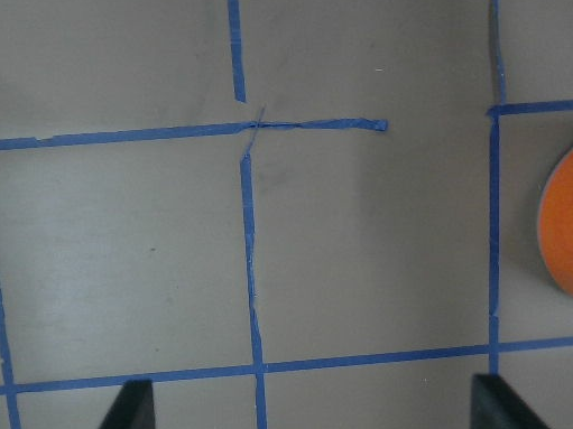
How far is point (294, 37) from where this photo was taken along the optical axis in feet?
1.55

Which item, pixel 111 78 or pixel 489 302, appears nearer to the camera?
pixel 111 78

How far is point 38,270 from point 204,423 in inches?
8.94

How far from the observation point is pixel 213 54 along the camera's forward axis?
47.1 centimetres

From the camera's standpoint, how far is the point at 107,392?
0.52 metres

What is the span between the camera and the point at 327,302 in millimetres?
523

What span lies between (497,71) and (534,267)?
199 millimetres

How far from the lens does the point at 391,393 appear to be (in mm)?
546

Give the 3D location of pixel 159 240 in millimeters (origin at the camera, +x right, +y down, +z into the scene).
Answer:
(-122, 25, 499)

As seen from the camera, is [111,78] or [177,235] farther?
[177,235]

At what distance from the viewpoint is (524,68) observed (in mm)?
495

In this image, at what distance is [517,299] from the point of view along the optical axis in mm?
538

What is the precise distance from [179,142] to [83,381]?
25.9 centimetres

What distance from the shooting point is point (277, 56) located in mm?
475

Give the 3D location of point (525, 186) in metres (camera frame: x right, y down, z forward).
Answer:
(0.233, -0.028, 0.516)

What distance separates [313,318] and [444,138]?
0.714 feet

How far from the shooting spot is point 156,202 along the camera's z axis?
0.49 m

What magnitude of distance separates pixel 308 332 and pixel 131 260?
0.620 feet

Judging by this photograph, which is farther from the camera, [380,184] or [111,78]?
[380,184]

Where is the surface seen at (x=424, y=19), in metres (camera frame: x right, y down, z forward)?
(0.127, -0.180, 0.480)

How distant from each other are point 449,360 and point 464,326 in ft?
0.13
